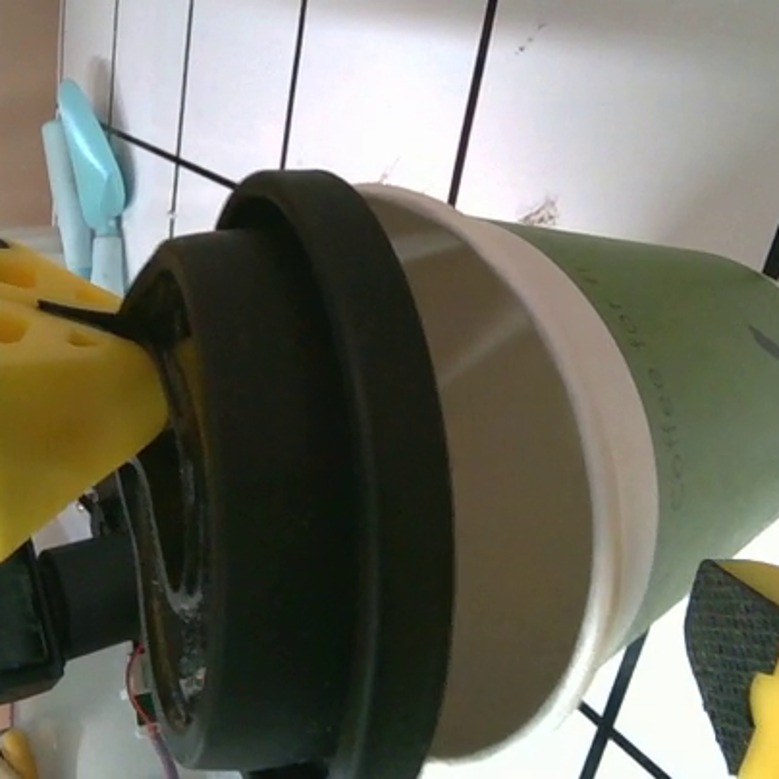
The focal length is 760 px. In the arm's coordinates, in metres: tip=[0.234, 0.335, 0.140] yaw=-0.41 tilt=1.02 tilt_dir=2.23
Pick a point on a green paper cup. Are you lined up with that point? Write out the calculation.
Green paper cup: pixel (637, 392)
Going straight down, the gripper lands at: (330, 605)
Gap right in the image ≈ 0.019 m
Gap up in the image ≈ 0.025 m
Image right, in the arm's axes = (cos(yaw), sin(yaw)) = (cos(-0.41), sin(-0.41)) = (0.917, -0.399)
Image up, in the arm's axes = (-sin(yaw), cos(yaw)) = (0.399, 0.917)
Move = gap right × image right + gap up × image up = 0.019 × (0.917, -0.399) + 0.025 × (0.399, 0.917) = (0.027, 0.015) m
Goal = tip + move = (0.234, 0.335) + (0.027, 0.015) = (0.261, 0.350) m
Distance to move = √(0.027² + 0.015²) = 0.031 m
Lined up (within 0.02 m)? 0.031 ≥ 0.02, so no
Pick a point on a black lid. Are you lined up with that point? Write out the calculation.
Black lid: pixel (290, 498)
Going straight down, the gripper lands at: (330, 605)
Gap right in the image ≈ 0.011 m, ignoring height (the point only appears left of the landing spot because of the viewpoint)
Gap up in the image ≈ 0.018 m
Image right, in the arm's axes = (cos(yaw), sin(yaw)) = (cos(-0.41), sin(-0.41)) = (0.917, -0.399)
Image up, in the arm's axes = (-sin(yaw), cos(yaw)) = (0.399, 0.917)
Move = gap right × image right + gap up × image up = 0.011 × (0.917, -0.399) + 0.018 × (0.399, 0.917) = (0.017, 0.012) m
Goal = tip + move = (0.234, 0.335) + (0.017, 0.012) = (0.251, 0.347) m
Distance to move = √(0.017² + 0.012²) = 0.021 m
Lined up (within 0.02 m)? 0.021 ≥ 0.02, so no
